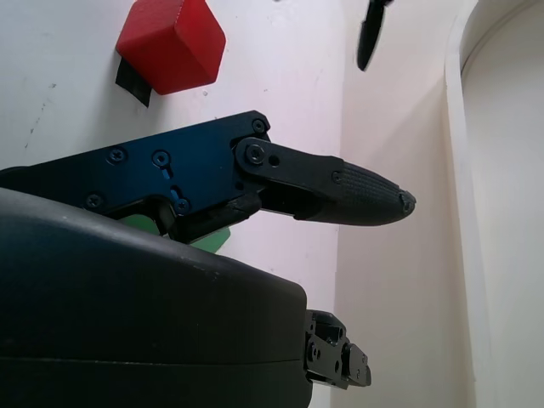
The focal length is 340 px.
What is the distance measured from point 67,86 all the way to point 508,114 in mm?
939

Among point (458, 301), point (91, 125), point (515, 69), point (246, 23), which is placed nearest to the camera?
point (91, 125)

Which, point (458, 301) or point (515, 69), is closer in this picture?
point (458, 301)

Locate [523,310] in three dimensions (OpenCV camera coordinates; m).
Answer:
(0.495, 0.215, 0.672)

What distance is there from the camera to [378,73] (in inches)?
36.82

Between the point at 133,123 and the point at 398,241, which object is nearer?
the point at 133,123

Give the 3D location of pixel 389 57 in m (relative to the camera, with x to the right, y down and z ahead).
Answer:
(0.314, -0.419, 0.944)

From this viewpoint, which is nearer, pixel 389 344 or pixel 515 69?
pixel 389 344

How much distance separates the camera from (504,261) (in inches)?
28.08

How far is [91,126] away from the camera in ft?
0.639

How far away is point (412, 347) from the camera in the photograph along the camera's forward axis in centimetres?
68.6

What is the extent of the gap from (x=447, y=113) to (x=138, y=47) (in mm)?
737

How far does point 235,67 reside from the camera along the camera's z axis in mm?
360

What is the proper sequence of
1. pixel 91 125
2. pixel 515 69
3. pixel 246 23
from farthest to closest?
pixel 515 69 > pixel 246 23 > pixel 91 125

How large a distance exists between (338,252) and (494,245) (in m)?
0.340

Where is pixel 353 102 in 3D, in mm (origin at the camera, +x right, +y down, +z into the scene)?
(204, -283, 920)

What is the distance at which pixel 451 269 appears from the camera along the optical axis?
713 millimetres

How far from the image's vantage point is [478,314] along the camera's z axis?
1.994 feet

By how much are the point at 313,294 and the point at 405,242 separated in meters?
0.310

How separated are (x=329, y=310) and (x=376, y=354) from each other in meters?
0.160

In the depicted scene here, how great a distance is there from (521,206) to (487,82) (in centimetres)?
34.0

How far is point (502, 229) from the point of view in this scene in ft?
2.408

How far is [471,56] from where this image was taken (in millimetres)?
886
